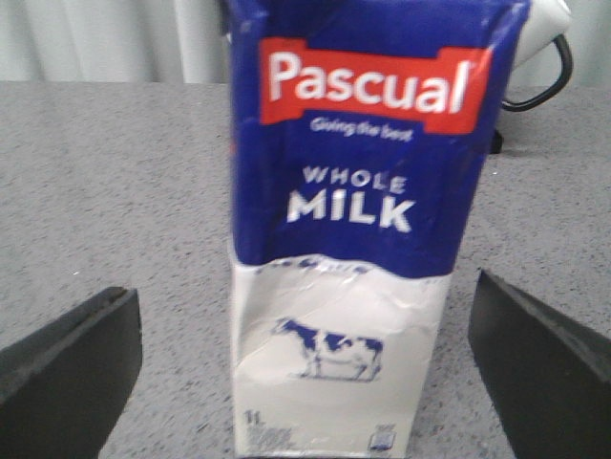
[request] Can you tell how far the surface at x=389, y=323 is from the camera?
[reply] Depth: 15.8 cm.
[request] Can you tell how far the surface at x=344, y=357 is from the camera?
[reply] Depth: 16.8 cm.
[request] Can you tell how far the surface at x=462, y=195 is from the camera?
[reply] Depth: 13.1 cm.
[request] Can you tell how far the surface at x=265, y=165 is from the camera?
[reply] Depth: 12.8 cm.
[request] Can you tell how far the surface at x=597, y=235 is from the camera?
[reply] Depth: 34.3 cm.
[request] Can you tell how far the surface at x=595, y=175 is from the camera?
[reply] Depth: 41.3 cm.
